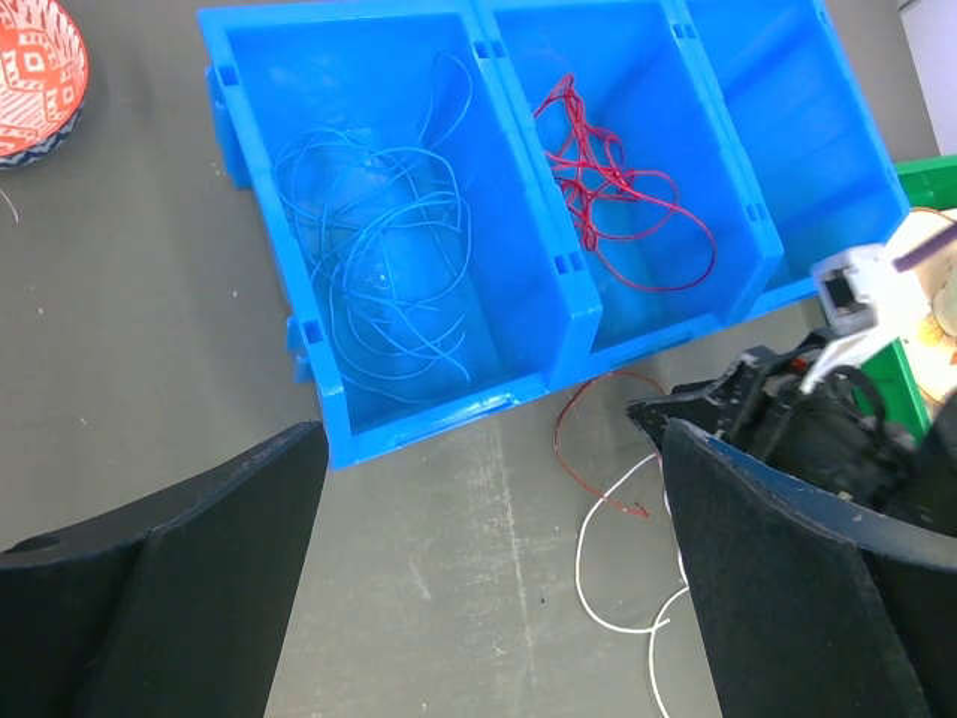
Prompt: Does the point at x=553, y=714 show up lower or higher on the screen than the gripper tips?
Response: lower

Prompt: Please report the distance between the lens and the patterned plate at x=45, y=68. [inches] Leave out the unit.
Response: 13.3

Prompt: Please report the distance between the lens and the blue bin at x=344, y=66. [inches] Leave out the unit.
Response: 13.7

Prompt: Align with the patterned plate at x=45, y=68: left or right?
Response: left

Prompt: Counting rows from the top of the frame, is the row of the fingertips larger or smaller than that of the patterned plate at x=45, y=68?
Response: larger

